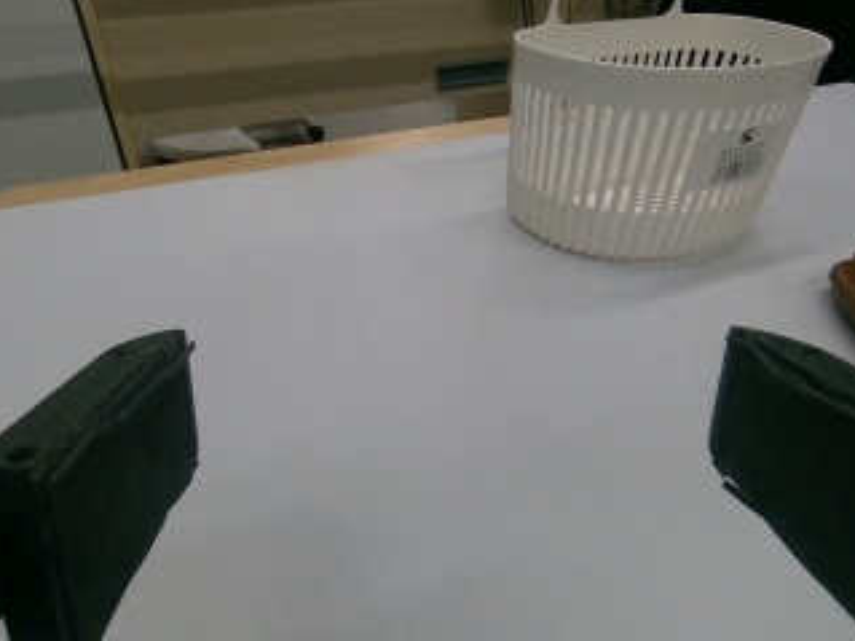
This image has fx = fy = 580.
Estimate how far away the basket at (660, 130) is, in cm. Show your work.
True size ≈ 13.9 cm
Edges: (511, 124), (792, 134)
Apparent size = √((792 − 511)² + (134 − 124)²) = 281 px
Distance = focal length × true size ÷ apparent size = 580 × 13.9 ÷ 281 = 28.7 cm
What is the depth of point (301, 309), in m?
0.284
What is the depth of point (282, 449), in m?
0.213
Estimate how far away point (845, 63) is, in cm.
126.7
